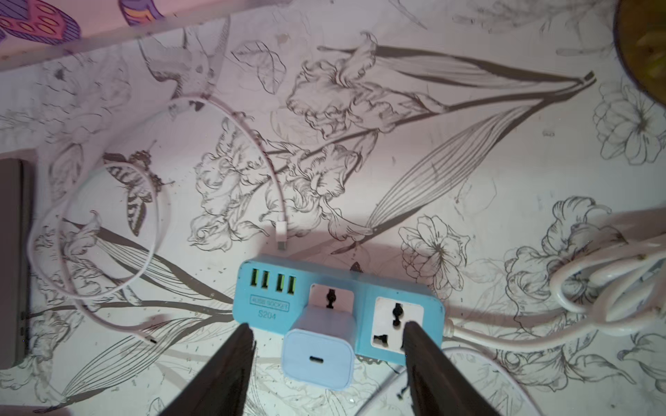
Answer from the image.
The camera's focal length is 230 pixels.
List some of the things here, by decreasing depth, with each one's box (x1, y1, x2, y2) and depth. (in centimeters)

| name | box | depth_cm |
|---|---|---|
| white usb cable | [355, 347, 542, 416] | 19.5 |
| blue power strip | [233, 255, 444, 365] | 18.5 |

